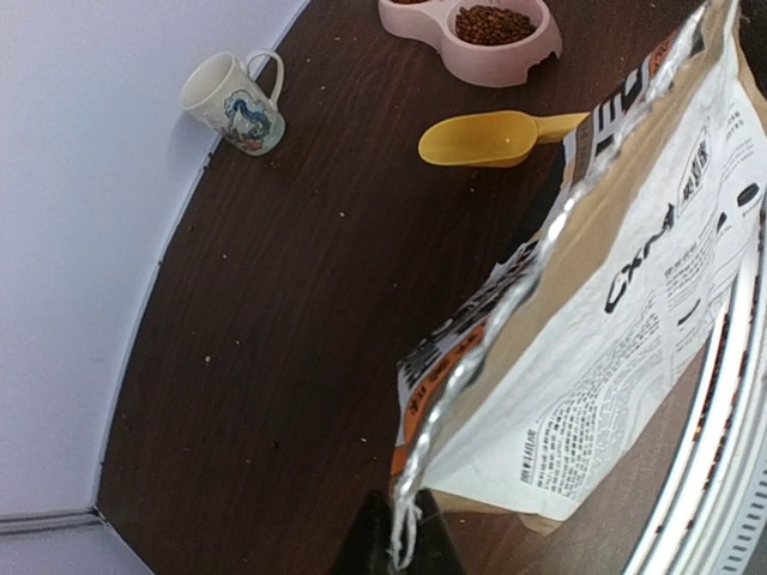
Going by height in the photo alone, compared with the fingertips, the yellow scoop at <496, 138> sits higher.
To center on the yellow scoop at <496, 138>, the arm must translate right.
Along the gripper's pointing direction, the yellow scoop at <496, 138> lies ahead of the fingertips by 0.353 m.
